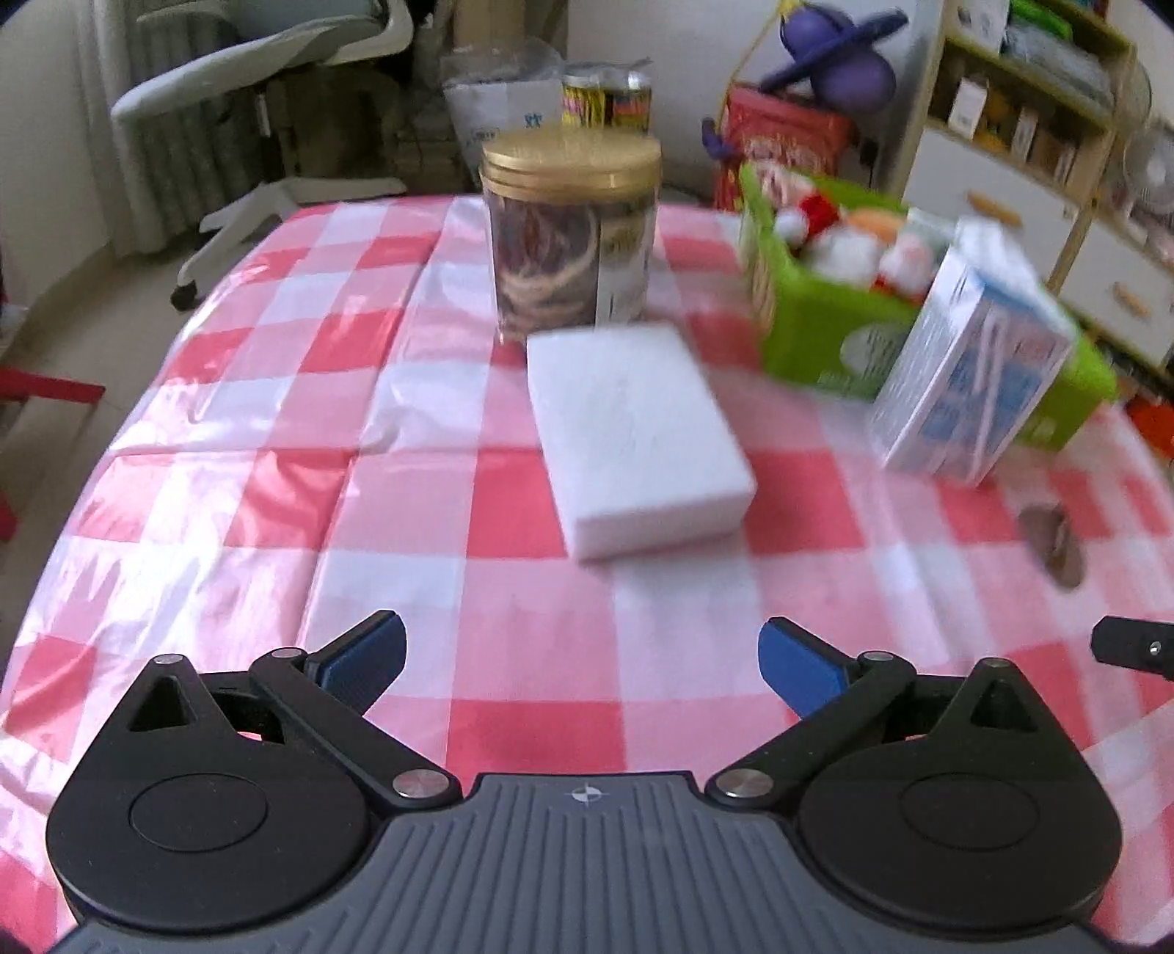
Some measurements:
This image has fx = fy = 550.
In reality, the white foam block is 7 centimeters wide.
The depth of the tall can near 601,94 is 23 centimeters.
